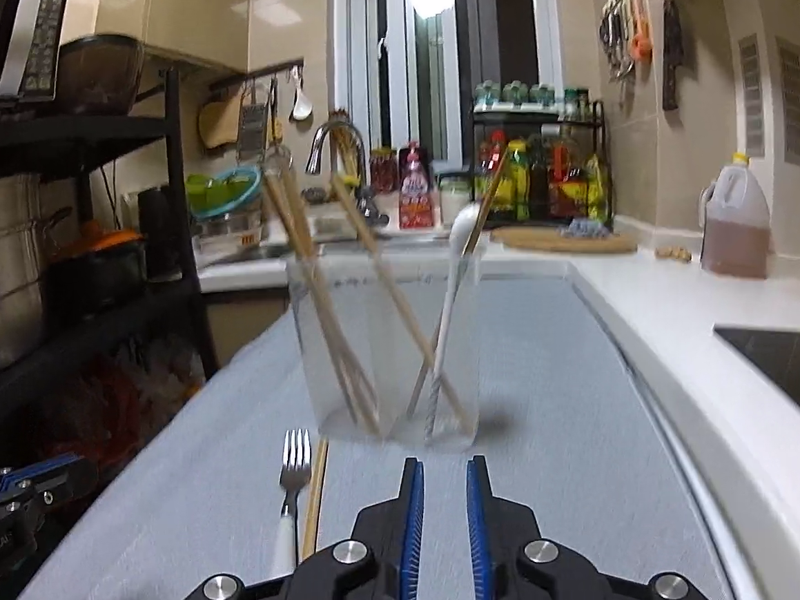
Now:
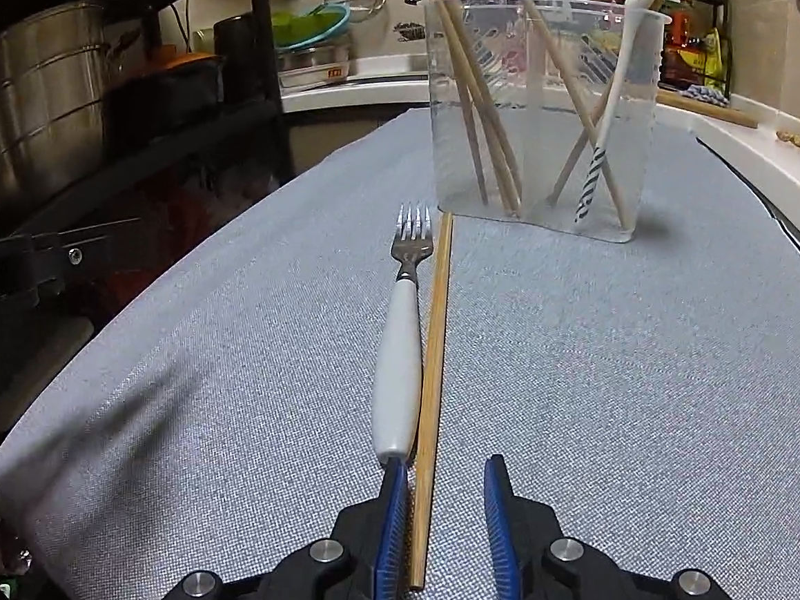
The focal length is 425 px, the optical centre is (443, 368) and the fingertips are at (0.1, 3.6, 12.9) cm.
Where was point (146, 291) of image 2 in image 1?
[98, 503]
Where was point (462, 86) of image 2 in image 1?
[326, 331]
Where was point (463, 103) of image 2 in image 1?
[327, 344]
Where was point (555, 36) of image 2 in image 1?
[392, 287]
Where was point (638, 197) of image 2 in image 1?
[474, 408]
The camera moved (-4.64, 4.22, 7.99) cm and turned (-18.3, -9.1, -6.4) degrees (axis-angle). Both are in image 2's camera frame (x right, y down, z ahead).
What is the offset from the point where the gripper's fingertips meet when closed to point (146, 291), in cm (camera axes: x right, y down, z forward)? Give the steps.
Same point in image 1: (98, 503)
Lens distortion: too large to triangulate
Depth: about 23.3 cm
Right of the camera: about -20.2 cm
Down from the camera: about -5.2 cm
From the fingertips = (right, down, depth) - fingertips = (-20.2, -5.2, 23.3) - (0.1, 3.6, 12.9) = (-20.3, -8.8, 10.4) cm
If I closed now, would that point be between the fingertips? no
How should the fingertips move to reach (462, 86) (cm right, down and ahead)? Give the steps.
Same point in image 1: (326, 331)
Lens distortion: too large to triangulate
Depth: about 22.4 cm
Right of the camera: about 1.2 cm
Down from the camera: about -17.7 cm
From the fingertips = (right, down, depth) - fingertips = (1.2, -17.7, 22.4) - (0.1, 3.6, 12.9) = (1.1, -21.3, 9.5) cm
If I closed now, would that point be between the fingertips? no
